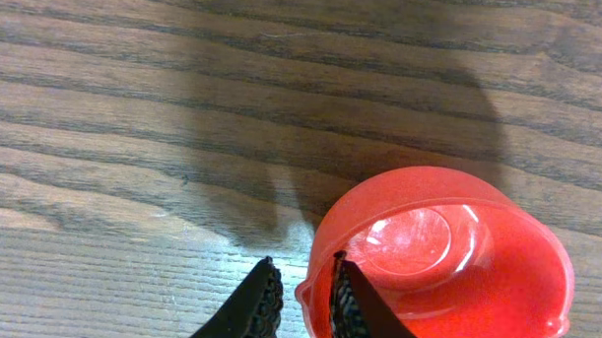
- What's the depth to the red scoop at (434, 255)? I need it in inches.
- 4 in, roughly.
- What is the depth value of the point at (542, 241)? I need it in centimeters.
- Close to 8 cm.
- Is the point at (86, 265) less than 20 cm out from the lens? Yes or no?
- Yes
